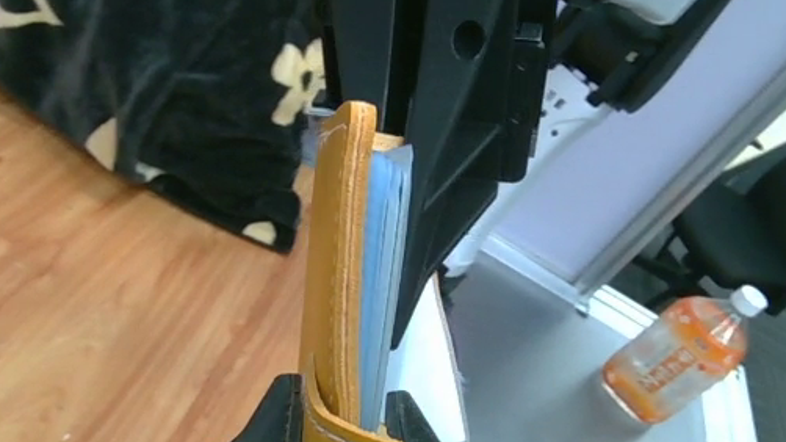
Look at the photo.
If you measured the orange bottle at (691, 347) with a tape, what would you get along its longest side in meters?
0.201
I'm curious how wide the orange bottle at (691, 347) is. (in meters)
0.093
